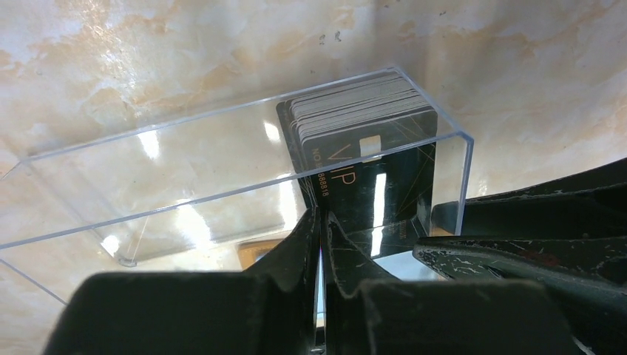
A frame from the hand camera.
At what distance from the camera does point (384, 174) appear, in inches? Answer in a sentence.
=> From the lens, point (384, 174) is about 5.5 inches away.
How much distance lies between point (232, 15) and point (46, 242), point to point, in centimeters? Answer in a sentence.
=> The actual distance between point (232, 15) and point (46, 242) is close to 18.0 centimeters.
